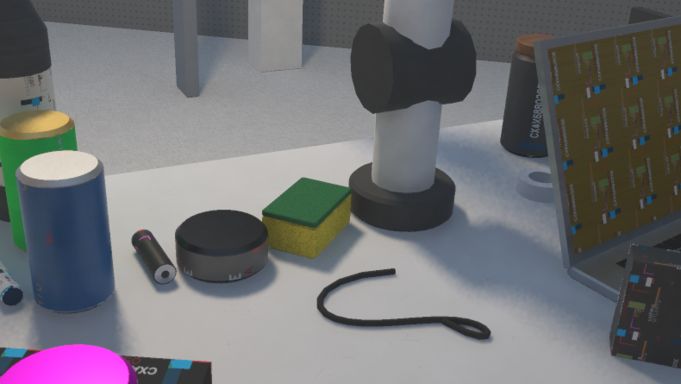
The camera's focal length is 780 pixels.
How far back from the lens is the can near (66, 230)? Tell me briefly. Somewhere near 61.3 centimetres.
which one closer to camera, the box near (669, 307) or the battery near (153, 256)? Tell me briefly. The box sits closer.
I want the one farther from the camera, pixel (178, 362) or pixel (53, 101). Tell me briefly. The more distant is pixel (53, 101).
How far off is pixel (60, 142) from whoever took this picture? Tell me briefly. I'd estimate 69.5 centimetres.
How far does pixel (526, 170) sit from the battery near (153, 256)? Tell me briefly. 44.9 centimetres
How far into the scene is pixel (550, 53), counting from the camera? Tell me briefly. Around 70.6 centimetres.
